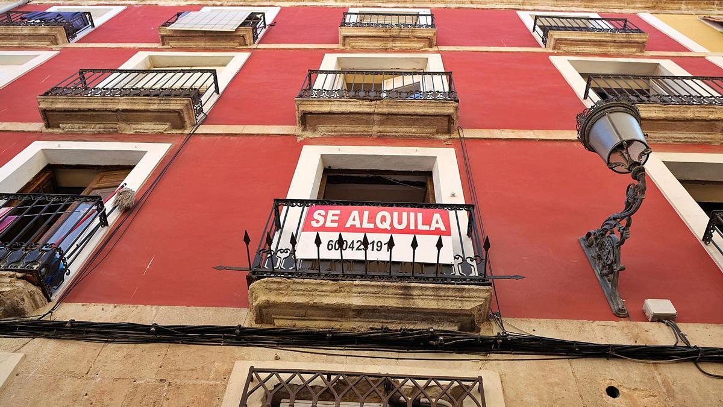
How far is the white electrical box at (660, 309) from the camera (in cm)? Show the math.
Edges: (642, 310), (676, 310)
Real size: about 31.0 cm
Size in the image = 676 - 642 = 34 px
Focal length: about 430 px
Depth = focal length * real size / size in the image = 430 * 31.0 / 34 = 392.1 cm
